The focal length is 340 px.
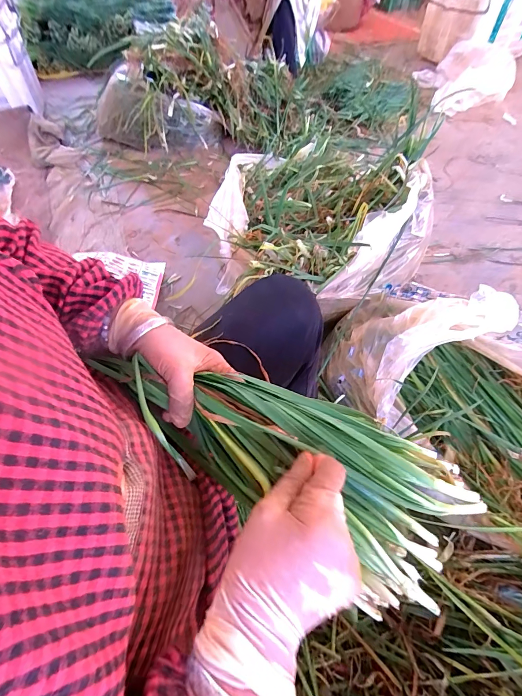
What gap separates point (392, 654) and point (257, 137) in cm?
186.4

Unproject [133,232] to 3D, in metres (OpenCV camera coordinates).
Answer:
(-0.495, -0.451, 1.315)

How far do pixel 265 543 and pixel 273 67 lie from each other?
74.75 inches

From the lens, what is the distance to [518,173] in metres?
1.446

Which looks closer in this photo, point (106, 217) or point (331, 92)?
point (106, 217)

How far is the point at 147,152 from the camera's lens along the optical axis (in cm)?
162.8

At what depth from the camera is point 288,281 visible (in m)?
0.475

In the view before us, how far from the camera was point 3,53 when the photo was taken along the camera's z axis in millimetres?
1621

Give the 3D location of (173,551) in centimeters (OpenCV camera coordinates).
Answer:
(-7.1, 16.5, 27.4)

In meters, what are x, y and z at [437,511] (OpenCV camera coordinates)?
(0.144, 0.133, 0.274)

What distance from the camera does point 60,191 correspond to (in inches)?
60.39

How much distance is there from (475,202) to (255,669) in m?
1.600

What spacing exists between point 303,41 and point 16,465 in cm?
268.3

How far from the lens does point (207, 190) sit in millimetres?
1484

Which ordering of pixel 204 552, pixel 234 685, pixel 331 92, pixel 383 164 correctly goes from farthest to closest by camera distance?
pixel 331 92 > pixel 383 164 > pixel 204 552 > pixel 234 685

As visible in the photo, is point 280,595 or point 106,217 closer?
point 280,595

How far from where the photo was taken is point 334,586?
0.714 ft

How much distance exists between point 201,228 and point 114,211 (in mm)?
420

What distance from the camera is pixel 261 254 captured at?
654 mm

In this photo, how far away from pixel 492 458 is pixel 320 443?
55.0 cm

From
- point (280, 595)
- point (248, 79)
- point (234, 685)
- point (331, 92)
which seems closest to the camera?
point (234, 685)

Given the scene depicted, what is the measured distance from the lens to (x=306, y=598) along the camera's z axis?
0.210 metres

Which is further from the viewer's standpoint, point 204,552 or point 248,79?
point 248,79
